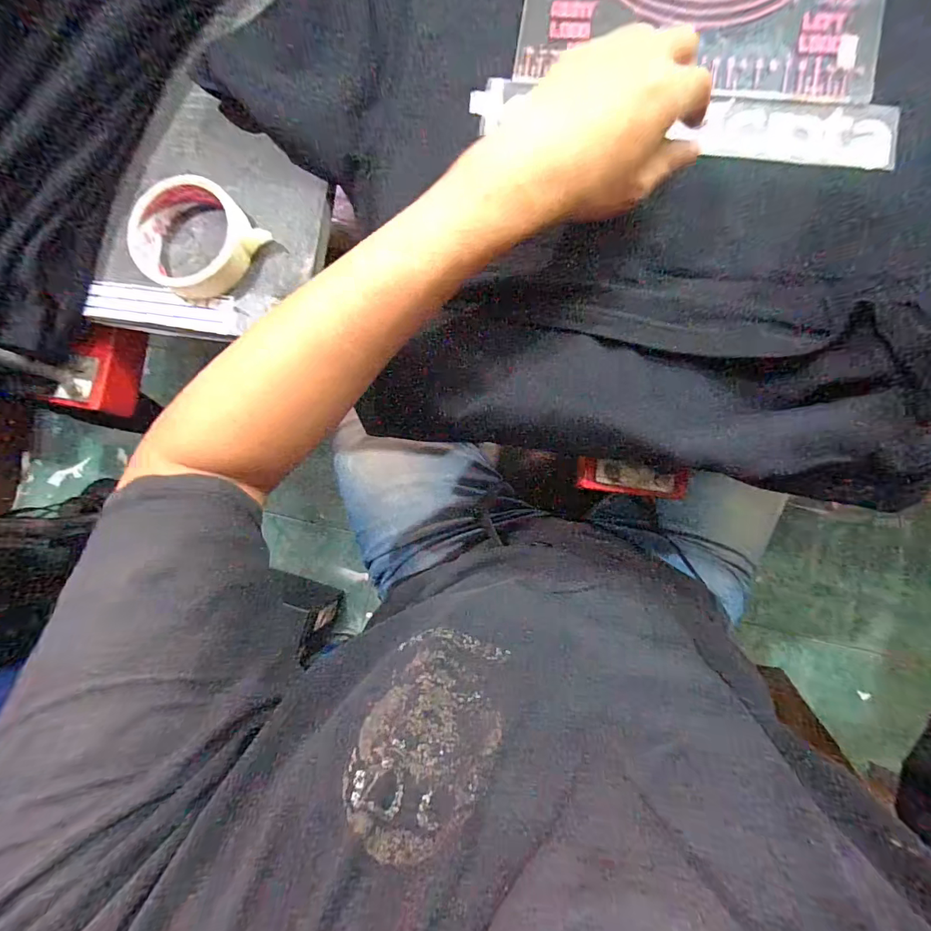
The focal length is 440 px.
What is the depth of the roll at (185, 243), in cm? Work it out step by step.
Edges: (141, 194), (238, 285)
Actual span ≈ 10.7 cm
Span in pixels = √((238 − 141)² + (285 − 194)²) = 133 px
Depth = focal length × actual span ÷ span in pixels = 440 × 10.7 ÷ 133 = 35.4 cm
